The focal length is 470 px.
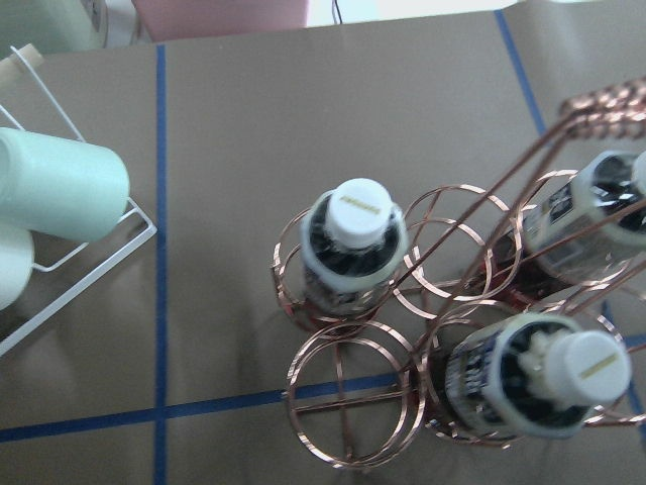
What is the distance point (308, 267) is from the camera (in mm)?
268

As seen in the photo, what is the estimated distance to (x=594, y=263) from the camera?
0.298 meters

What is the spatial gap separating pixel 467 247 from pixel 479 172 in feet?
0.281

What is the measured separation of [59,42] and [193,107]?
0.213 metres

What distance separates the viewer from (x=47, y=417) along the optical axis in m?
0.379

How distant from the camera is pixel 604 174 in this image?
27.4cm

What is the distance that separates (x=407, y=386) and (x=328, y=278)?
18.2cm

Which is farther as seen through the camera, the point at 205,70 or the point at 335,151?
the point at 205,70

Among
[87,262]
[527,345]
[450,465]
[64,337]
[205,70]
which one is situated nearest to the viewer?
[527,345]

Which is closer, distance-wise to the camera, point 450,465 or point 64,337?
point 450,465

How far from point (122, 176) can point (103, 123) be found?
0.583 feet

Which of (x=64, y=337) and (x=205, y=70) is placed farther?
(x=205, y=70)

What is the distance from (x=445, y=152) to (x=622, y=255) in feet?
0.780

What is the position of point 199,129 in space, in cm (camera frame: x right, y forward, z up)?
(-13.0, 49.1, 12.1)

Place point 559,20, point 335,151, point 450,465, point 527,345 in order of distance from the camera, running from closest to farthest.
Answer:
1. point 527,345
2. point 450,465
3. point 335,151
4. point 559,20

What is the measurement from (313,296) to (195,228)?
0.603ft

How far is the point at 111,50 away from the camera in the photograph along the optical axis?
528 mm

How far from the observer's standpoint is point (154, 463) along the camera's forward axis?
36.9cm

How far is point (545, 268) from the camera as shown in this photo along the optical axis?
33.1 cm

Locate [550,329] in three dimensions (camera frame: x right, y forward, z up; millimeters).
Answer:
(119, 247, -44)

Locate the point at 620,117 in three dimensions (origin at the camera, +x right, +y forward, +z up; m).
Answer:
(0.092, 0.146, 0.040)

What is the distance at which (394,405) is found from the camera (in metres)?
0.391

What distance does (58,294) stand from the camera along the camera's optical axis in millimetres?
418
